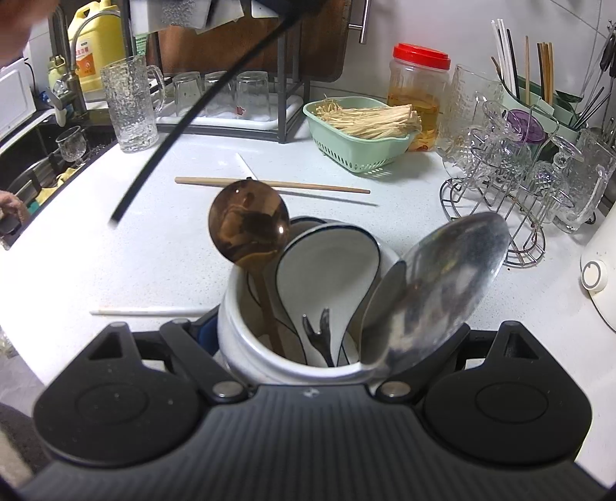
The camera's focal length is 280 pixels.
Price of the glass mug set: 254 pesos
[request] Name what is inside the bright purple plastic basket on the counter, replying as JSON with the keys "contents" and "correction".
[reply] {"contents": "a bundle of pale, straw-like strands", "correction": "The basket is light green, not purple."}
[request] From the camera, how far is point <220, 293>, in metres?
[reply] Approximately 0.230 m
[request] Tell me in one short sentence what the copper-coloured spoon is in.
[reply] The copper-coloured spoon is in a white container with other utensils.
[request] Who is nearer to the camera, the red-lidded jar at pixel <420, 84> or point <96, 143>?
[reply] The red-lidded jar at pixel <420, 84>
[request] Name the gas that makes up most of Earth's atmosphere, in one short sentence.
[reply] Nitrogen makes up most of Earth's atmosphere.
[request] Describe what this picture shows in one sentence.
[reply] A black gripper is near a white container of spoons and other utensils on a white counter, with glassware, a basket and a jar behind it.
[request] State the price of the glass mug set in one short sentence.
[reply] The glass mug set costs 254 pesos.
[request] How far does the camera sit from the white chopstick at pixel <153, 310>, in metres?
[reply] Approximately 0.212 m
